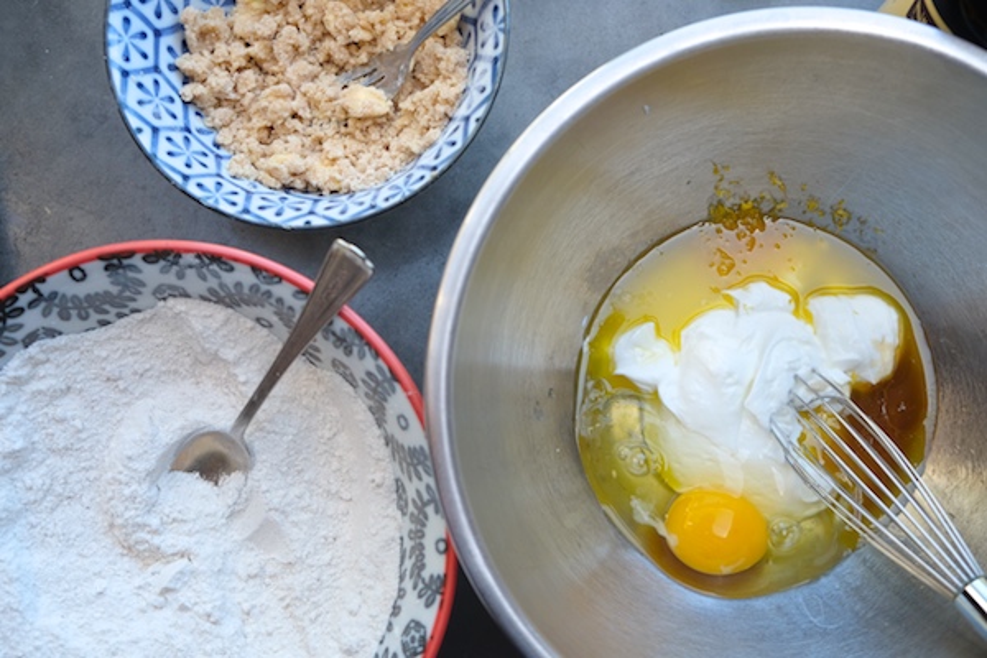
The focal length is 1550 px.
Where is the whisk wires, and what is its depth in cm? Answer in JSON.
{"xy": [875, 487], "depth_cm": 61.3}
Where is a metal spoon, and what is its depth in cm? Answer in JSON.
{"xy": [310, 323], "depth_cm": 56.9}
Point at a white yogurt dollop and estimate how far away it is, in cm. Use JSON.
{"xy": [752, 384], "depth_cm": 59.6}
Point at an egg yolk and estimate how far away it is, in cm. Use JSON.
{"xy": [716, 532], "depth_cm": 59.5}
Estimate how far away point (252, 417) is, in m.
0.595
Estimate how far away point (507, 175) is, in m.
0.522
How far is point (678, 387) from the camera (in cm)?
60.6
